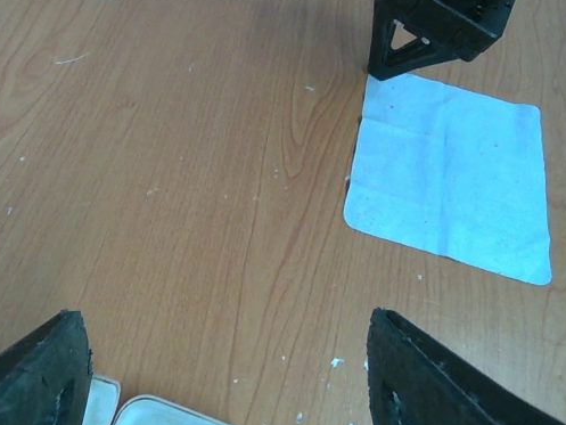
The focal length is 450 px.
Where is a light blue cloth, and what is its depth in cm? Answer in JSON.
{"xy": [452, 176], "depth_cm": 30.5}
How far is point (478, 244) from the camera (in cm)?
28.2
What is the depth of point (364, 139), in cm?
31.2
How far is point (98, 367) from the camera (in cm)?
23.2
